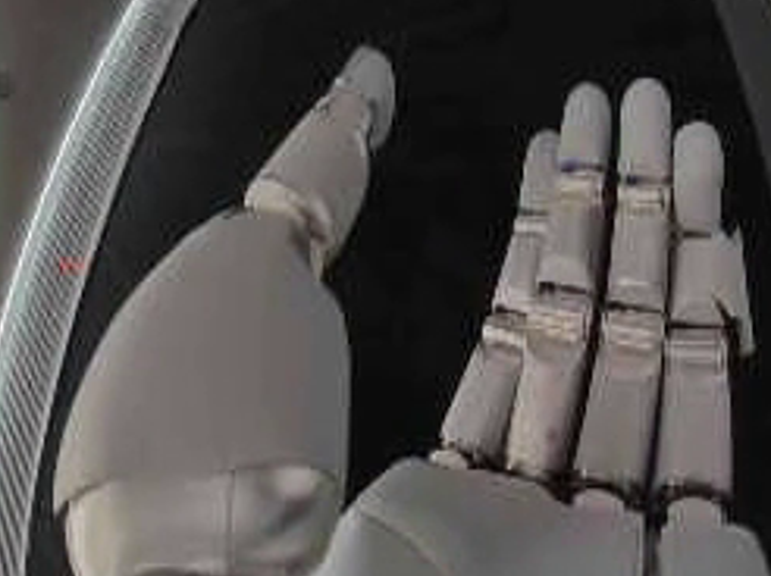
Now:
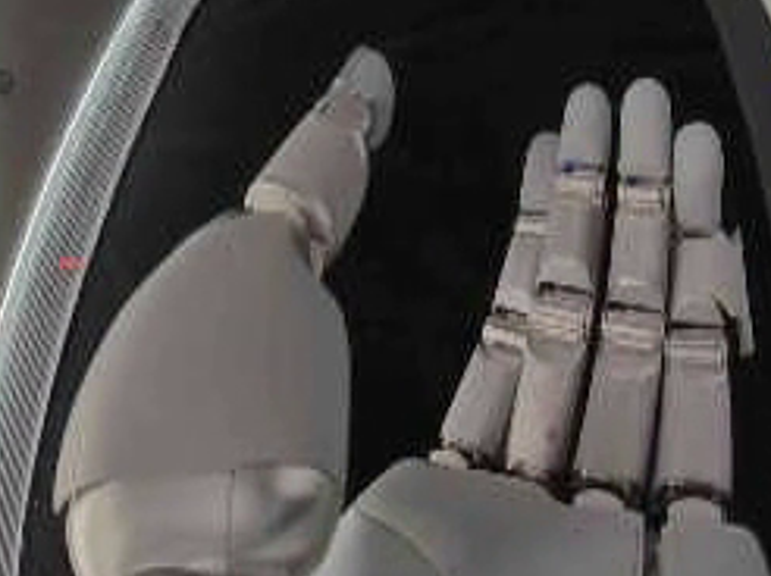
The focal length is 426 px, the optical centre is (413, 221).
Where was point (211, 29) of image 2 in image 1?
[209, 29]
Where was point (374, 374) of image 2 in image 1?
[375, 371]
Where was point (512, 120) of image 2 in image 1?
[512, 118]
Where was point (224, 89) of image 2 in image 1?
[222, 88]
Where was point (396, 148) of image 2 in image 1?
[397, 147]
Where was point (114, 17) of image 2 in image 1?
[111, 17]
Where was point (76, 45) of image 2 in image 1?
[75, 47]
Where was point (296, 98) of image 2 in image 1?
[296, 98]
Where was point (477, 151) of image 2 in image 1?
[477, 145]
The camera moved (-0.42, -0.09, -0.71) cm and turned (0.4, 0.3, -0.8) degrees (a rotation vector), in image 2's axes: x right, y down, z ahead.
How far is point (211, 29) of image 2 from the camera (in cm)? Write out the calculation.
Match in image 1: (209, 29)
Lens distortion: too large to triangulate
Estimated depth ≈ 137.7 cm
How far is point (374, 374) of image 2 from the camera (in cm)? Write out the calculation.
Match in image 1: (375, 371)
Lens distortion: too large to triangulate
Estimated depth ≈ 65.9 cm
